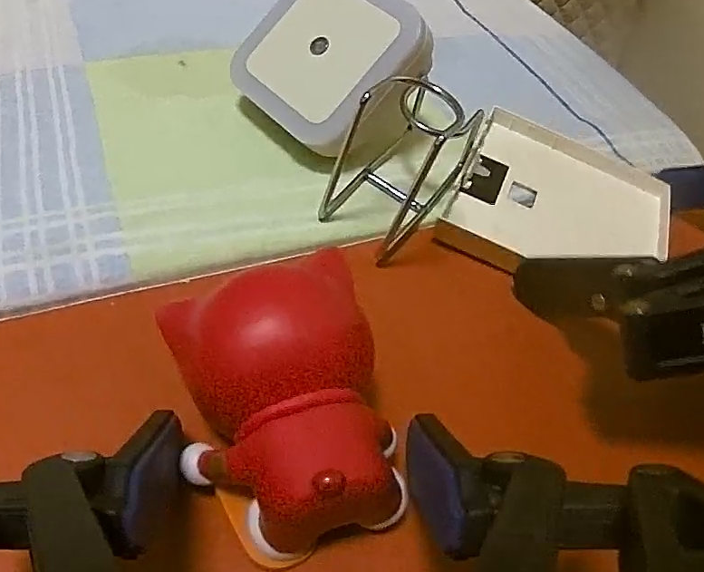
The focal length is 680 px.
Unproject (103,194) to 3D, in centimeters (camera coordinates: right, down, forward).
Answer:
(-8.5, -3.1, 21.9)

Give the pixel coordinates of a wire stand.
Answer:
(398, 190)

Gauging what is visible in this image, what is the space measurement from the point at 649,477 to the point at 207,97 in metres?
0.23

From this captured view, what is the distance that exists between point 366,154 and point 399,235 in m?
0.04

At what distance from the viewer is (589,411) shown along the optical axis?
0.648ft

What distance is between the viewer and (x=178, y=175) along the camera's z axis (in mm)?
233

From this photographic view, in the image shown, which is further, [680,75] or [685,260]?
[680,75]

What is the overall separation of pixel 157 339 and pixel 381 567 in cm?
8.8

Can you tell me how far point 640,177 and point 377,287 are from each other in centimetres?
12.9

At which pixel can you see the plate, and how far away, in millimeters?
(572, 196), 258 millimeters

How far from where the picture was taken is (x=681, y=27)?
0.78 meters

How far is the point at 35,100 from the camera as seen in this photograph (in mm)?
249

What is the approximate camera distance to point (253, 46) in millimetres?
254

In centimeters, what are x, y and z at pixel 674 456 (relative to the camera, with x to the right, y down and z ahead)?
(10.2, 5.4, 19.1)

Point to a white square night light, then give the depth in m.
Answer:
[332, 51], 0.236 m

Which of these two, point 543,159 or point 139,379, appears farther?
point 543,159

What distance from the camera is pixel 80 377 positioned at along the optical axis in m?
0.17

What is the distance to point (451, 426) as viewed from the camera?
185 mm

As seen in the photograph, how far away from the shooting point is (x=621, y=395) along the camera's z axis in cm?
20.4

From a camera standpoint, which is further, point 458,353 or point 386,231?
point 386,231

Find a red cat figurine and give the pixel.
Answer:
[282, 359]
